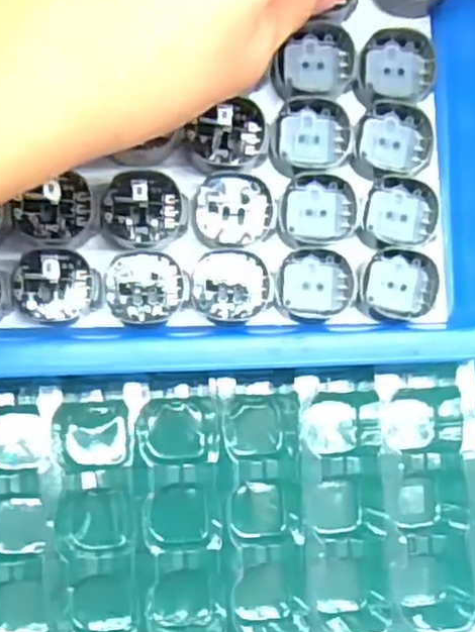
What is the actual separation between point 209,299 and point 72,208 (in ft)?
0.182

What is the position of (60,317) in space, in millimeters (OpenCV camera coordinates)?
(-62, 1, 255)

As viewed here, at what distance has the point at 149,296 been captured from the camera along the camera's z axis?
0.836 ft

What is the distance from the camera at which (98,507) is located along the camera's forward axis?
27.6 cm

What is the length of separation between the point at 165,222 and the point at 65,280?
4.0cm

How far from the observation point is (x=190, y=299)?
0.842 ft

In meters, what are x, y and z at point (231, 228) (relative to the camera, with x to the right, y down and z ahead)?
(-0.002, -0.030, 0.261)

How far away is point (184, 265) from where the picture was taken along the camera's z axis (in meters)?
0.257

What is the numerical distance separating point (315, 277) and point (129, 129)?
0.338ft

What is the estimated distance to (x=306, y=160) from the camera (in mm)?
271

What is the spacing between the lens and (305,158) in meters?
0.271

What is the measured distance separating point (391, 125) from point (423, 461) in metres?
0.125

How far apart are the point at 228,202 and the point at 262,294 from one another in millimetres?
34

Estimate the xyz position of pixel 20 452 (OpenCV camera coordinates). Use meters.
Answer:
(-0.083, 0.052, 0.272)

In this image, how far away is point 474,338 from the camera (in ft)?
0.831

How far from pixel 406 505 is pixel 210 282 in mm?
121

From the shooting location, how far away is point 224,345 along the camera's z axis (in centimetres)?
26.4

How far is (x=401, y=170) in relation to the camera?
0.905 feet
